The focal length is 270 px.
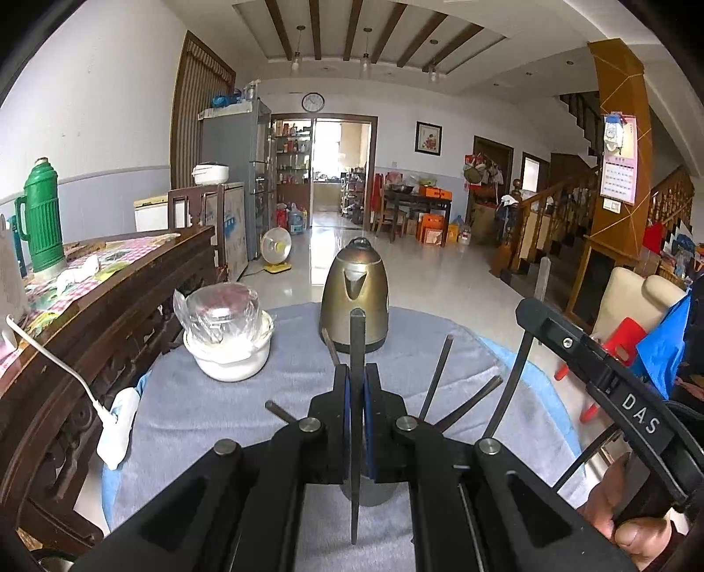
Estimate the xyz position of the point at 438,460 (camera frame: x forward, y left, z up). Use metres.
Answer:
(0.062, -0.024, -0.043)

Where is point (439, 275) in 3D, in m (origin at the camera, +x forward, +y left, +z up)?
(2.799, -0.955, 0.302)

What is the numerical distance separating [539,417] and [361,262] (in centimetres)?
47.0

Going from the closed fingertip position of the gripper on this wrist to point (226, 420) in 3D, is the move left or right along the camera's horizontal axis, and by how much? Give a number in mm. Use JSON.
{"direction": "left", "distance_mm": 207}

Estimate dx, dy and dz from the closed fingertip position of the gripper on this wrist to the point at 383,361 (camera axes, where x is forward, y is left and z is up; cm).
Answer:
(43.7, -7.0, -8.8)

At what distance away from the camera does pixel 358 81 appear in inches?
129.50

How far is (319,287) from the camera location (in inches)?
90.20

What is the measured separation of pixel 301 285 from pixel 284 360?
5.923 ft

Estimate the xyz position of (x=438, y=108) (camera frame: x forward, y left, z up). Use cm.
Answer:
(354.7, -147.7, 330.7)

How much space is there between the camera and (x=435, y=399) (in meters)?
0.466

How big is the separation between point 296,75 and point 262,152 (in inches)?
72.84

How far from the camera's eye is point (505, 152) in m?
3.923

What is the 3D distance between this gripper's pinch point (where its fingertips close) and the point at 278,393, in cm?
37.9

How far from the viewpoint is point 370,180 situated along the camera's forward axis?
412.2 cm

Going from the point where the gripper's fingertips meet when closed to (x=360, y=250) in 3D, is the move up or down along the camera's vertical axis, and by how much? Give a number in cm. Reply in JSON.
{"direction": "up", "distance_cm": 14.2}

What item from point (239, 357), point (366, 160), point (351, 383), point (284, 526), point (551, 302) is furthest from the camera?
point (366, 160)

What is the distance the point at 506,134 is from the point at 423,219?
8.481ft

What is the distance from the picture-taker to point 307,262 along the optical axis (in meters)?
2.825

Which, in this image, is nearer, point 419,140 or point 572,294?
point 572,294

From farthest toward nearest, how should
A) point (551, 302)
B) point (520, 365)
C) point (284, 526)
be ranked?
point (551, 302)
point (520, 365)
point (284, 526)

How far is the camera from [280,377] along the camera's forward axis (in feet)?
1.635

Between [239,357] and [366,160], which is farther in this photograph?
[366,160]

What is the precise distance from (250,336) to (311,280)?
6.606 feet

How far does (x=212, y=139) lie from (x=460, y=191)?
3996mm

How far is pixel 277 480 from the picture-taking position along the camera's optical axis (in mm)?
58

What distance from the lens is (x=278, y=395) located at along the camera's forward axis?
45.6 centimetres

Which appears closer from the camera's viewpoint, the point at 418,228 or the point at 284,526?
the point at 284,526
